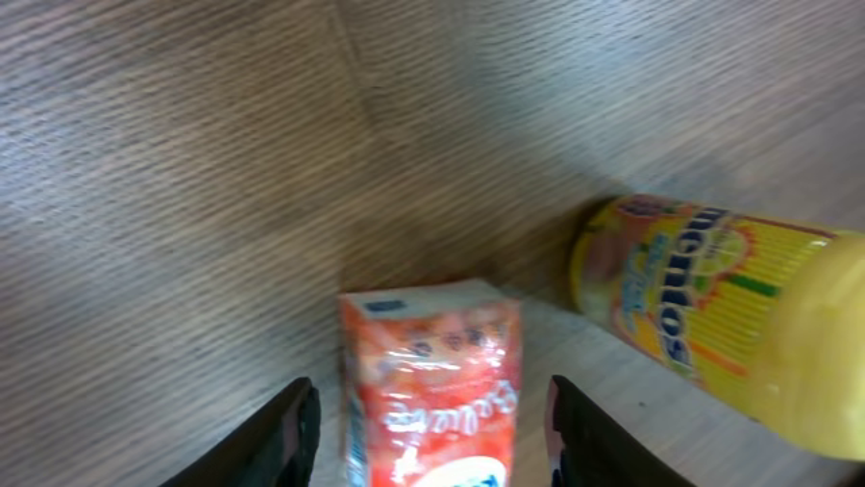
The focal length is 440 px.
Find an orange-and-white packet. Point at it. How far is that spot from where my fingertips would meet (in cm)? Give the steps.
Where the fingertips would meet: pixel (428, 400), depth ≈ 9.5 cm
Orange-and-white packet: pixel (434, 342), depth ≈ 12.0 cm
Ahead = object depth - fingertip depth = 12.0 - 9.5 = 2.5 cm
Right of the fingertips ≈ 0.1 cm
Down from the fingertips ≈ -0.7 cm
Distance = sqrt(ahead^2 + right^2 + down^2) = sqrt(2.5^2 + 0.1^2 + (-0.7)^2) = 2.6 cm
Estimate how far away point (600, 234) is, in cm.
16.1
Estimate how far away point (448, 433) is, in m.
0.13
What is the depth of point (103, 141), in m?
0.11
